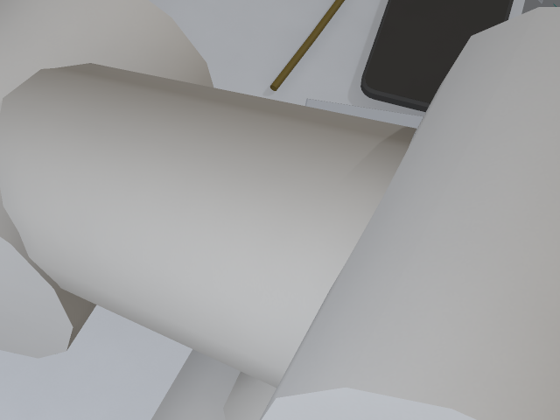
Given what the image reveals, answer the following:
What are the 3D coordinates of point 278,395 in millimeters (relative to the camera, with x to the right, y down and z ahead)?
(0, 41, 300)

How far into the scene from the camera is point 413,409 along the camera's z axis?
275 mm

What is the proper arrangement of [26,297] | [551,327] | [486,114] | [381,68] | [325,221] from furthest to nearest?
[381,68], [26,297], [325,221], [486,114], [551,327]

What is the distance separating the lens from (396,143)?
362mm

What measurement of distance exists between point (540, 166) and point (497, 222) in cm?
1.8

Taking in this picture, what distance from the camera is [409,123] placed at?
2.449ft

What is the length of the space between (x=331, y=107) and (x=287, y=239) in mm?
400

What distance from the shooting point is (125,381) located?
692 millimetres

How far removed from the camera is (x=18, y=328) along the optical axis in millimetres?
531

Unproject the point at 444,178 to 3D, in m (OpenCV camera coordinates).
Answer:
(0.038, -0.007, 0.314)

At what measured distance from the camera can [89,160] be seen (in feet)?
1.439

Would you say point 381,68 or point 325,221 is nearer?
point 325,221

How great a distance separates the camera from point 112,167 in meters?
0.428

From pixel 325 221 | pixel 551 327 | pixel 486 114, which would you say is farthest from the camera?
pixel 325 221

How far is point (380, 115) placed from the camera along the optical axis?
0.749 metres

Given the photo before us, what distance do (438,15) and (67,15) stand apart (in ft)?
1.166

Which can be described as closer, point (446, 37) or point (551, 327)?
point (551, 327)

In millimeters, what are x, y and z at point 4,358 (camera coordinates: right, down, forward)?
(-141, 76, 697)

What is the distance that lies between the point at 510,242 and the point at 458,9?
556 millimetres

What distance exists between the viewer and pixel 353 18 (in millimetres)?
833

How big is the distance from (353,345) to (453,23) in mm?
557

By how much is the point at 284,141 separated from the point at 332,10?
458 mm
